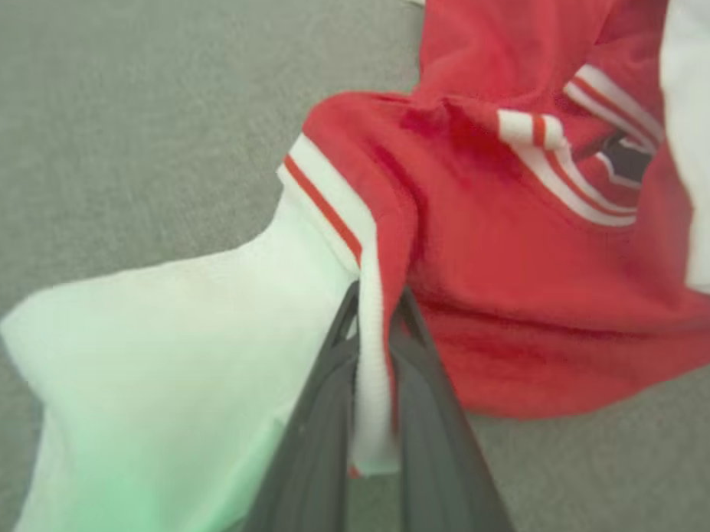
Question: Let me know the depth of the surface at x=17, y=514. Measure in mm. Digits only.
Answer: 91

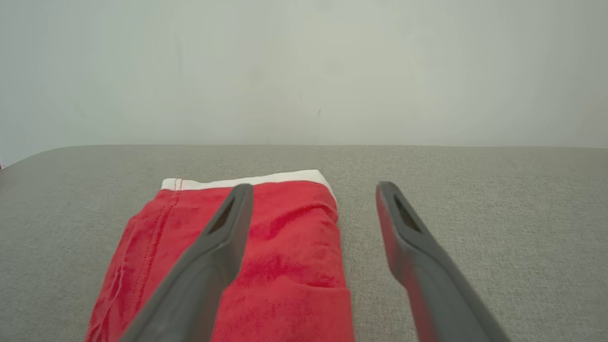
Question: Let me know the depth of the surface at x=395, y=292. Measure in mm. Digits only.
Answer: 227

